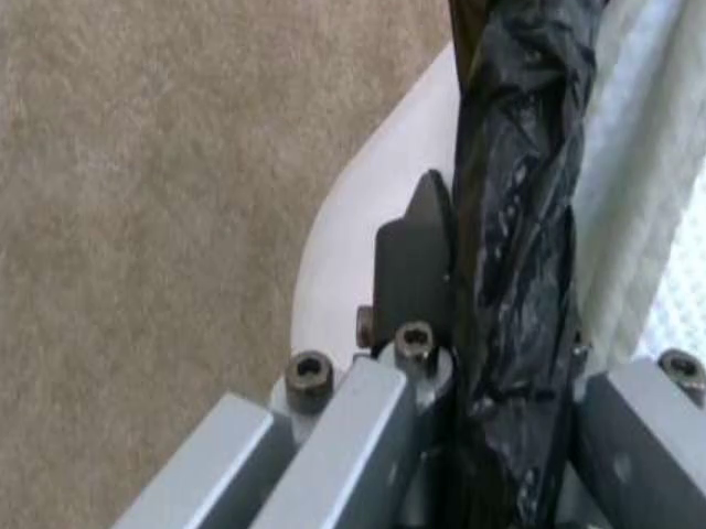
**does pixel x=423, y=52 sit closer to the lens than pixel x=445, y=505 does
(Y/N)**
N.

**Please determine how far apart pixel x=21, y=60 and pixel x=142, y=403 are. In millimeters, please. A rough figure will do. Digits only.**
209

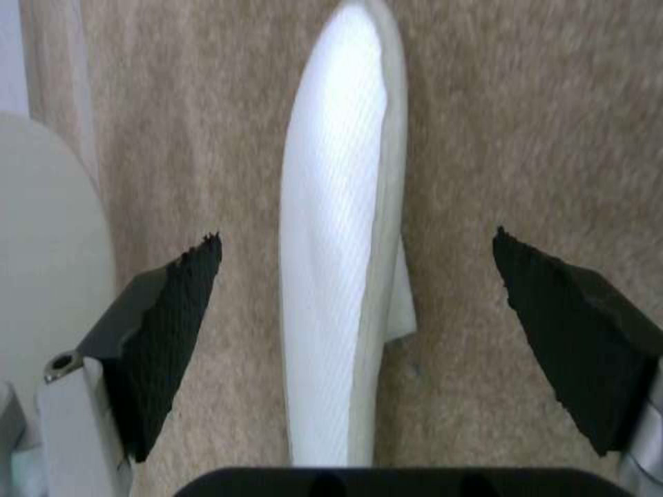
**does pixel x=531, y=375 sit closer to the lens than pixel x=510, y=238 does
(Y/N)**
N.

**Please determine how far apart pixel x=44, y=63 and pixel x=99, y=248 are. In millimeters, please. A rough figure will do. Digits only.**
418

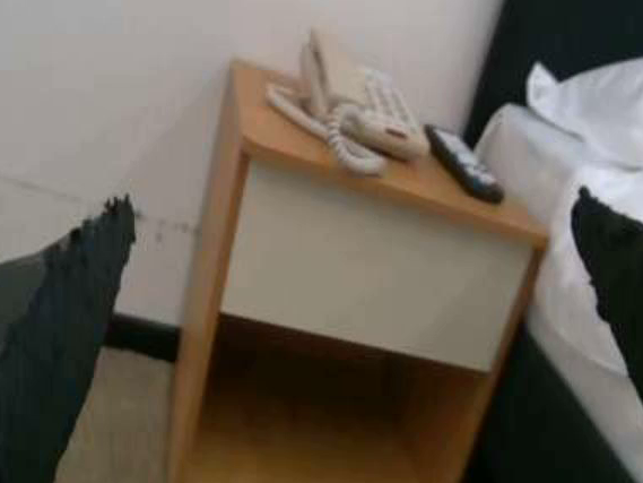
**does pixel x=373, y=178 sit closer to the lens than pixel x=266, y=7 does
(Y/N)**
Y.

**Please determine how far apart pixel x=266, y=7 and pixel x=276, y=243 are. In millimeters, please. A rough figure will do. Digits only.**
346

